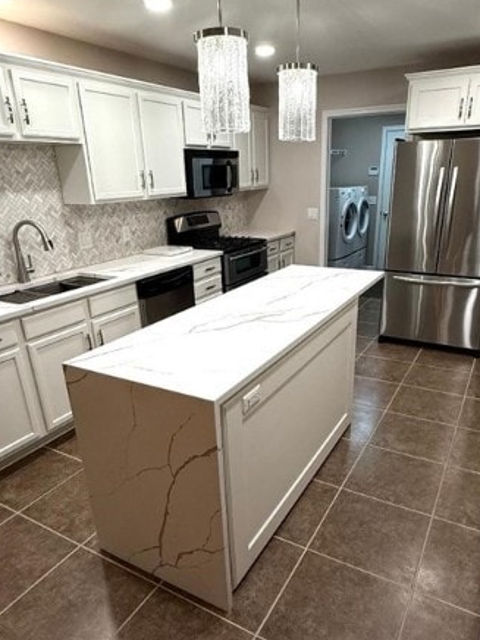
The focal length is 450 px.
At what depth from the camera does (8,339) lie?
95.7 inches

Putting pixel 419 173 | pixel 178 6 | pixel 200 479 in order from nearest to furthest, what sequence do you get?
pixel 200 479
pixel 178 6
pixel 419 173

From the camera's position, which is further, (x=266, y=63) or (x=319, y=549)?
(x=266, y=63)

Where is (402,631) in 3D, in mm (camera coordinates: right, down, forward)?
(586, 1126, 1480)

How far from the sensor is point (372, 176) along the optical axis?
6495mm

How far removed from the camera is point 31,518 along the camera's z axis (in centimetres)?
215

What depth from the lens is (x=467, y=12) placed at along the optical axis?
2.86m

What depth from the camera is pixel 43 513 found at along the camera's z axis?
86.1 inches

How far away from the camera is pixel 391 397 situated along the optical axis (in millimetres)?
3152

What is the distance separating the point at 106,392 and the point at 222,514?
57 cm

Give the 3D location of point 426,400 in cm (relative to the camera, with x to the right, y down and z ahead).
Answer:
(133, 59, 308)

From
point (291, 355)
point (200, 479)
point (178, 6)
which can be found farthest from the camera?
point (178, 6)

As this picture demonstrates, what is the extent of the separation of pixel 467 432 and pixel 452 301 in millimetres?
1458

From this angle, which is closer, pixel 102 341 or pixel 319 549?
pixel 319 549

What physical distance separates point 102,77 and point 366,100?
2566mm

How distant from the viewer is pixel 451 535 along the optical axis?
1.89m

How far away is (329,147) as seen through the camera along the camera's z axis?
4.95 m

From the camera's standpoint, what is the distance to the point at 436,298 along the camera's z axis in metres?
3.84

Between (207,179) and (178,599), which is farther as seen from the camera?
(207,179)

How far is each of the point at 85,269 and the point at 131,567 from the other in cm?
229

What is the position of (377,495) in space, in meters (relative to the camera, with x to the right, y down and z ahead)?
(0.70, 0.90, 2.16)

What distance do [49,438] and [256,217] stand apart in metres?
3.65

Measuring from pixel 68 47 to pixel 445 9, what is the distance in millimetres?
2494
